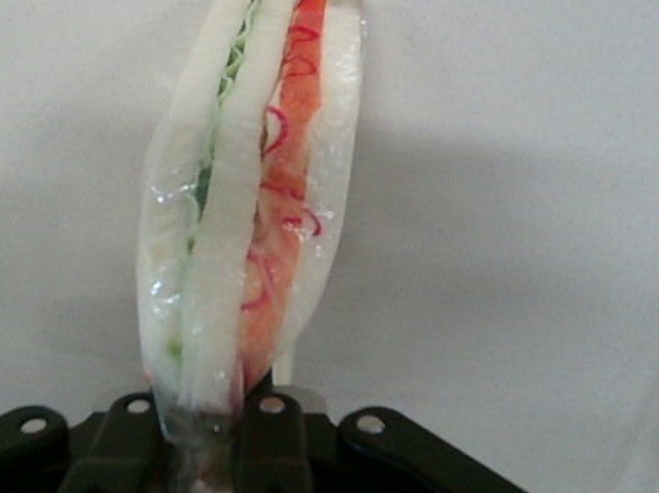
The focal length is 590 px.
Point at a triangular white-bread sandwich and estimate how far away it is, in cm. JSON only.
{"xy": [248, 159], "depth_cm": 14.1}
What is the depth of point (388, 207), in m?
0.223
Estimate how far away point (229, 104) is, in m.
0.152
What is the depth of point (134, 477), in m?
0.090
